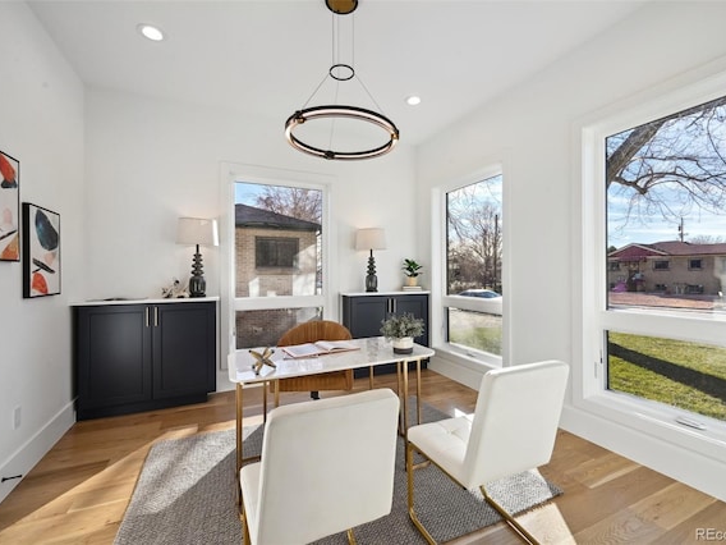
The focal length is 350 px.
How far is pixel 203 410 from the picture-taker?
127 inches

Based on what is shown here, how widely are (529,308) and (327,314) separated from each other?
2.22m

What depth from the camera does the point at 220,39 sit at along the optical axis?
260 centimetres

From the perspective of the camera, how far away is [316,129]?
4.16m

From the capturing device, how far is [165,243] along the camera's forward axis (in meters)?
3.52

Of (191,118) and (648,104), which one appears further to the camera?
(191,118)

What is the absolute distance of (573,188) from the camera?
268 centimetres

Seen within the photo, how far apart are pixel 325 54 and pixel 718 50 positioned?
8.14ft

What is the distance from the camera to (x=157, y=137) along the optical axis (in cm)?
352

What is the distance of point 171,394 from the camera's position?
320 cm

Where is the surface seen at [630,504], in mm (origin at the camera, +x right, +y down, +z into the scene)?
(1435, 1243, 1845)

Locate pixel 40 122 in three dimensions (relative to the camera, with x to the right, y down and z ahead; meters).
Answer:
(-2.21, -1.03, 2.44)

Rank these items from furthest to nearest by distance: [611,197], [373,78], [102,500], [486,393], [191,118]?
[191,118]
[373,78]
[611,197]
[102,500]
[486,393]

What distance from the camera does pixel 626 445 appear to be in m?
2.32

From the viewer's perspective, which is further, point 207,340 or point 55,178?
point 207,340

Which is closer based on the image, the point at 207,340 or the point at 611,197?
the point at 611,197

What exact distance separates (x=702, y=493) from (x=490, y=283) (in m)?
2.16

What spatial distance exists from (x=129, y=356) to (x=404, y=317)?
7.93 feet

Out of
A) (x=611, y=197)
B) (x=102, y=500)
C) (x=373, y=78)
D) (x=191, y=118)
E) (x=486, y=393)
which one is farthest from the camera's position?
(x=191, y=118)

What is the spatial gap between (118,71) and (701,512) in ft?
16.4

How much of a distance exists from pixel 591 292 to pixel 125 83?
172 inches

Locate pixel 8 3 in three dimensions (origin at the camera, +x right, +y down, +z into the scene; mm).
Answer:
(-2065, -1567, 2080)

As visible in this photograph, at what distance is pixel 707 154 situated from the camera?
2091 millimetres
